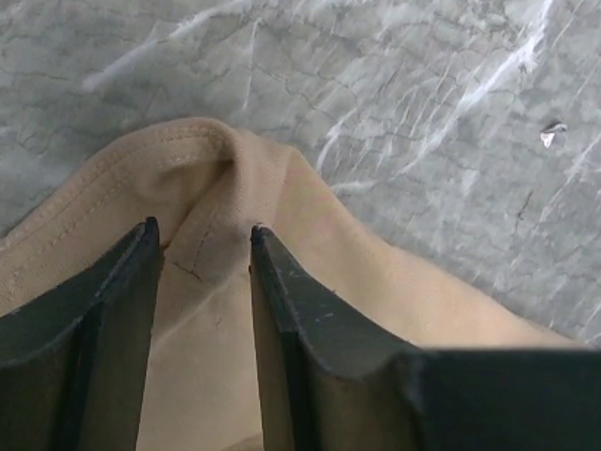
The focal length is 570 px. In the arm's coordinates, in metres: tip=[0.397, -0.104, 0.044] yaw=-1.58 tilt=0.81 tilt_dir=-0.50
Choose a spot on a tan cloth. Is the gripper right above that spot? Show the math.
Tan cloth: pixel (214, 180)
Spot straight below the gripper: (163, 209)
Error right in the picture ≈ 0.015 m
Error up in the picture ≈ 0.008 m
Picture right, in the arm's axes = (cos(yaw), sin(yaw)) = (cos(-1.58), sin(-1.58)) = (-0.009, -1.000)
Picture up, in the arm's axes = (-sin(yaw), cos(yaw)) = (1.000, -0.009)
Move = error right × picture right + error up × picture up = 0.015 × (-0.009, -1.000) + 0.008 × (1.000, -0.009) = (0.008, -0.015) m
Target = tip + move = (0.397, -0.104) + (0.008, -0.015) = (0.405, -0.119) m
Length of the move = √(0.008² + (-0.015)²) = 0.017 m
Lined up (within 0.02 m)? 0.017 < 0.02, so yes
